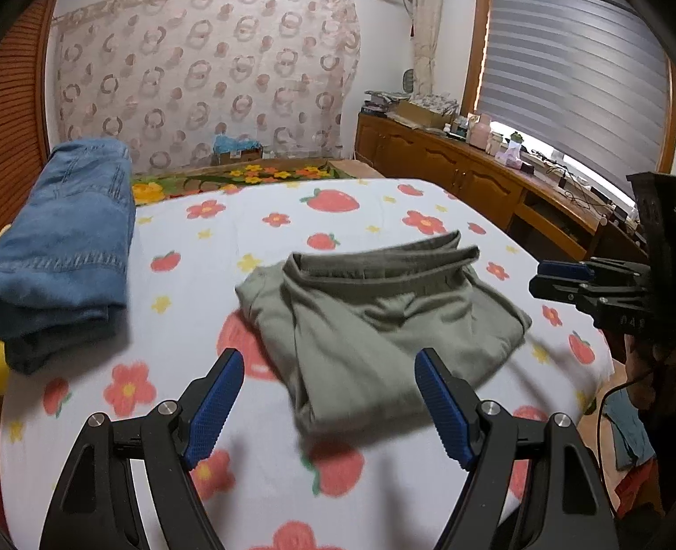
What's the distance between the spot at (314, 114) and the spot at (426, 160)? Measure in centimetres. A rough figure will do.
93 centimetres
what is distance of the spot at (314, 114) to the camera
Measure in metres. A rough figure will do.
1.83 metres
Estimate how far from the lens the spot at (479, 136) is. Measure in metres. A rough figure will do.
1.40 metres
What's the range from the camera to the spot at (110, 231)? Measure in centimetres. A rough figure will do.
16 centimetres
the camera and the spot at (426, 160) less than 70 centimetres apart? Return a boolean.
false
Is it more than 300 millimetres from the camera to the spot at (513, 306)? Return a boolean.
false
